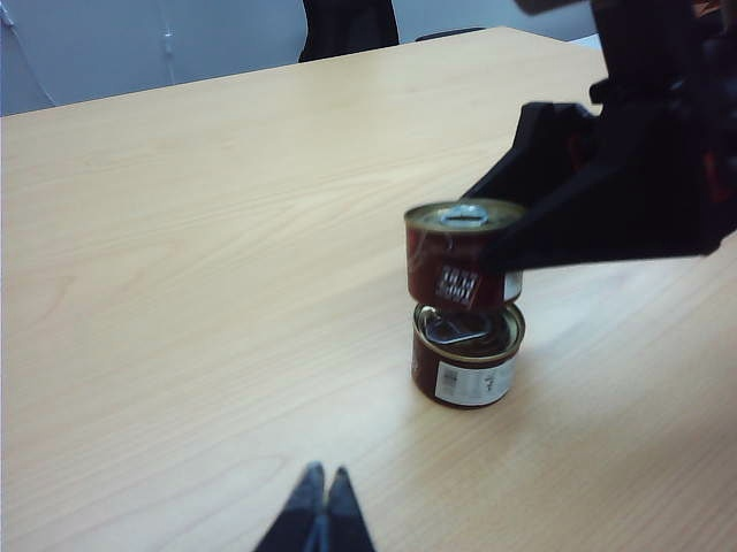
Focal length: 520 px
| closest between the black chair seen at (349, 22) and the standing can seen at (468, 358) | standing can |
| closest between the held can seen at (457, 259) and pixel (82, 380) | held can seen at (457, 259) |
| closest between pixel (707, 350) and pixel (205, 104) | pixel (707, 350) |
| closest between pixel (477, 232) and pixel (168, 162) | pixel (477, 232) |
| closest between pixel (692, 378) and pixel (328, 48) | pixel (692, 378) |
